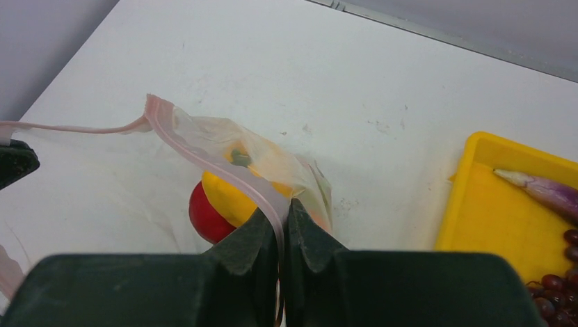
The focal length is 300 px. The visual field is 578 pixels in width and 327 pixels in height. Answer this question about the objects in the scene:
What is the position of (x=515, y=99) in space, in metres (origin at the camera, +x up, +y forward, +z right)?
(0.106, 0.495, 0.374)

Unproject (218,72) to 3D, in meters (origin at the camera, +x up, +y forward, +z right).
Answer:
(0.164, 0.544, -0.127)

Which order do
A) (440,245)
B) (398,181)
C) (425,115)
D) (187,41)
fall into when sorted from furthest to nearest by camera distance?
1. (187,41)
2. (425,115)
3. (398,181)
4. (440,245)

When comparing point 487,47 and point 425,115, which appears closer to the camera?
point 425,115

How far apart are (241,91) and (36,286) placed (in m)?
0.52

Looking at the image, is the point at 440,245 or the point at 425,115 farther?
the point at 425,115

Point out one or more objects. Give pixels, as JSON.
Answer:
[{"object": "pinkish zipper strip", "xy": [202, 154]}]

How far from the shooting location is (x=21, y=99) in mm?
542

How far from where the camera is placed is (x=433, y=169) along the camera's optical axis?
0.46 meters

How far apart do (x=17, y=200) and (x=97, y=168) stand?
13.9 centimetres

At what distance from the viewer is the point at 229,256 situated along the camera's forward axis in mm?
75

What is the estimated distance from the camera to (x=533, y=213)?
1.401 ft

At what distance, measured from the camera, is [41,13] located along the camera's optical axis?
1.700ft

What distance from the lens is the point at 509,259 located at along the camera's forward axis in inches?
16.07

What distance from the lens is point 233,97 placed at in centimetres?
52.4

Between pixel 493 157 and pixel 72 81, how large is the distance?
28.46 inches

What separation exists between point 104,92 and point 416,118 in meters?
0.55

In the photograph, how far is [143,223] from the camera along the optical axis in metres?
0.43
